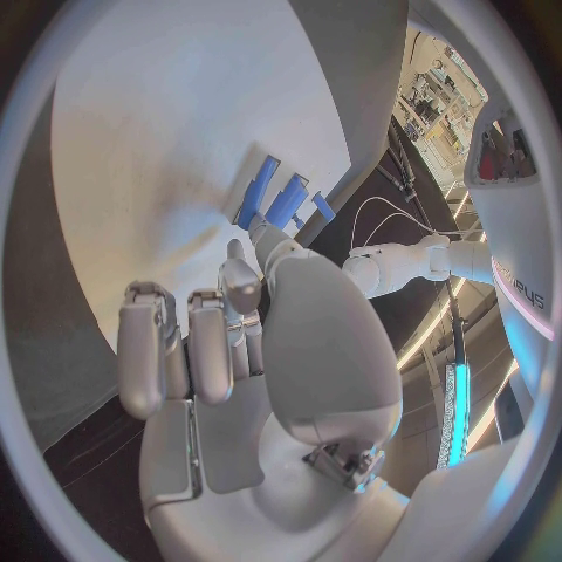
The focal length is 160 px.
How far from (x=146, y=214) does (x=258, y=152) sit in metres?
0.08

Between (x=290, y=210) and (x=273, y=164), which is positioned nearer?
(x=273, y=164)

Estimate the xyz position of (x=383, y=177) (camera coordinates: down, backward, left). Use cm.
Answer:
(-37.2, -55.3, -49.0)

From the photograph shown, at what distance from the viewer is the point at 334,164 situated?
21.4 cm

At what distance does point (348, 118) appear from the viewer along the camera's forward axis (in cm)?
13.9

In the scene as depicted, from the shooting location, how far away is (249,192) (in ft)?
0.36

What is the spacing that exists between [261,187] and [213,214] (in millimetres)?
43

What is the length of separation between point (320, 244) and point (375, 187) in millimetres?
341

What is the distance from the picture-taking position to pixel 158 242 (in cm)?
9.1

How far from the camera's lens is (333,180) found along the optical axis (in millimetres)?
265

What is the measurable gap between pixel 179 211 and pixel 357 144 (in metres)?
0.29

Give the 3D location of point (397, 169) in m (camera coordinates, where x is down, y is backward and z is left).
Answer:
(-0.417, -0.533, -0.574)

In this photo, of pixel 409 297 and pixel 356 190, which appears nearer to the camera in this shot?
pixel 356 190

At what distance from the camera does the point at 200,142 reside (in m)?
0.07

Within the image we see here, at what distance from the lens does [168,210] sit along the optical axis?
0.08 meters

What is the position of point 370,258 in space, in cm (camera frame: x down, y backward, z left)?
(-4.4, -35.4, -24.2)

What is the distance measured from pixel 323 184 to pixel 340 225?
0.49 meters

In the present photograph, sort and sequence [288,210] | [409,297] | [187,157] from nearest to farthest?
[187,157] < [288,210] < [409,297]

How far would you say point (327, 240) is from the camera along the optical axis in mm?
714

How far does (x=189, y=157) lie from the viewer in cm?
6.8

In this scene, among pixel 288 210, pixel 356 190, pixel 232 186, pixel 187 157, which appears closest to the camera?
pixel 187 157

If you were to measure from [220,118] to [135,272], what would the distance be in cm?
10.0
